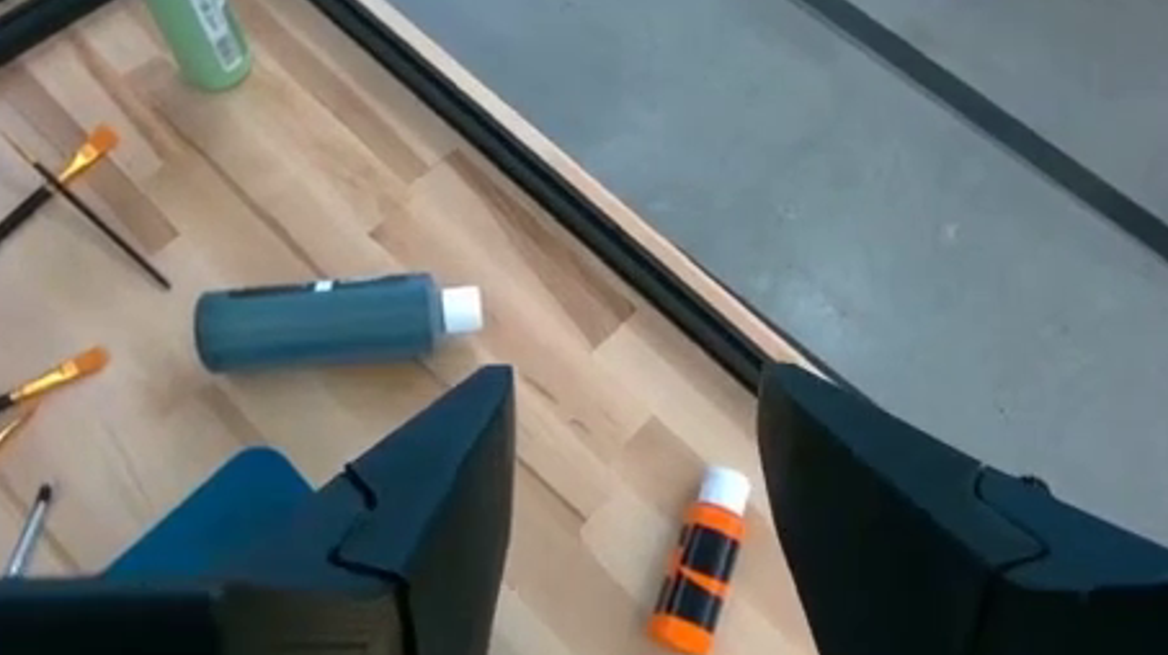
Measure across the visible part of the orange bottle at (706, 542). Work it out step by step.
Physical size: about 10.1 cm
Opposite edges: (676, 651), (727, 467)
Apparent size = sqrt((727 - 676)^2 + (651 - 467)^2) = 191 px
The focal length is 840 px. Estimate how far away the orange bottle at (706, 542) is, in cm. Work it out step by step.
Distance from the camera = focal length * physical size / apparent size = 840 * 10.1 / 191 = 44.4 cm
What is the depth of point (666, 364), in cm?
53.1
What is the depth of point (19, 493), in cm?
47.7
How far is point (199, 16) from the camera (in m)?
0.544
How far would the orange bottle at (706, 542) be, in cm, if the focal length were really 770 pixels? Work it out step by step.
Distance from the camera = focal length * physical size / apparent size = 770 * 10.1 / 191 = 40.7 cm
